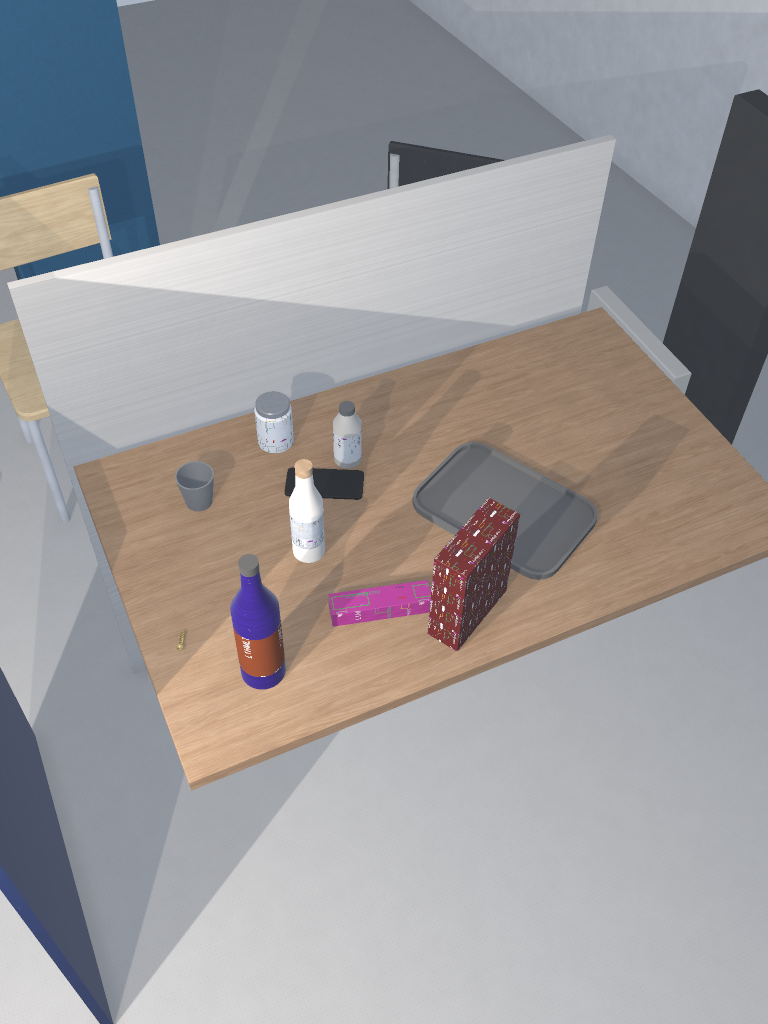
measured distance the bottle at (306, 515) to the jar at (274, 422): 1 foot
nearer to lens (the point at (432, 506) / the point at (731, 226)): The point at (432, 506)
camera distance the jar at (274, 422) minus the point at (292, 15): -11 feet
